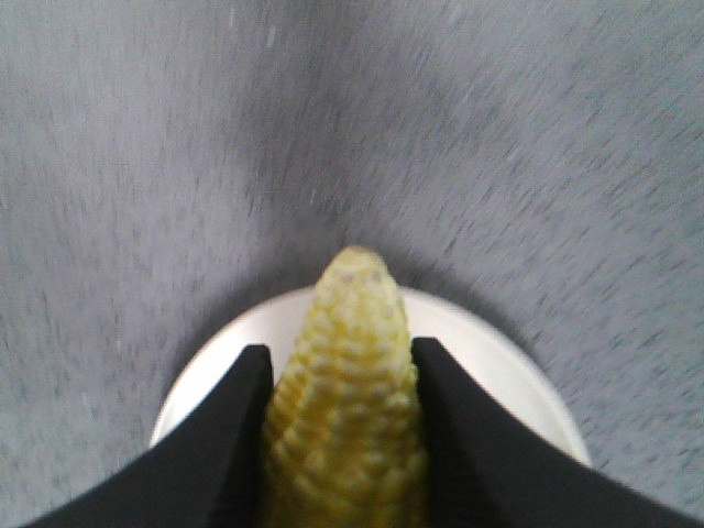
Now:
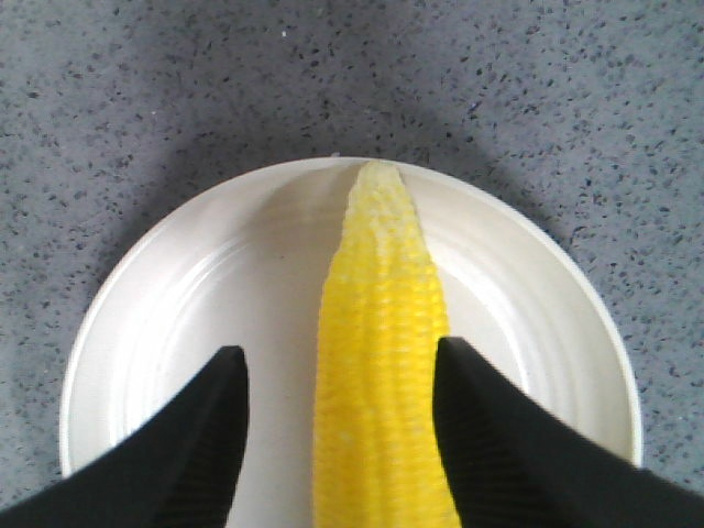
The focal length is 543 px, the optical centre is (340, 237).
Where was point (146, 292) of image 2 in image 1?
[212, 379]
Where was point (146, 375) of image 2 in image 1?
hidden
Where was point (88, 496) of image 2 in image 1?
on the gripper
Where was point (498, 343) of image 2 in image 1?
hidden
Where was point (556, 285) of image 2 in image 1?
[515, 379]
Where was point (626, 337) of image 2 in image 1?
[579, 422]
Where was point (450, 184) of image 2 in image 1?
[433, 302]
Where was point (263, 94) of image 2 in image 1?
[300, 234]
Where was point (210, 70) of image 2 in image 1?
[263, 218]
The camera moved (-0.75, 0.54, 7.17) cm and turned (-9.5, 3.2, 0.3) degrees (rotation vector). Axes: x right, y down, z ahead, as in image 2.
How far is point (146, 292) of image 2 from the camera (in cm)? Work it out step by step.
Match in image 1: (212, 379)
Lens distortion: small
With the camera's turn undone = (212, 379) rotated by (9.5, -3.2, -0.3) degrees = (184, 288)
Shift in x = 184 - 146 = 38 px
Pixels from centre = 184 - 340 = -156 px
Depth = (focal length * move right - pixels from centre * move ahead) / shift = (543 * (-0.75) - (-156) * 7.17) / 38 = (-407.25 - (-1118.52)) / 38 = 711.27 / 38 = 18.7 cm
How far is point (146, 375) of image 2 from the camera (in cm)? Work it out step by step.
Match in image 1: hidden, so can't triangulate
Depth ~ 20.0 cm
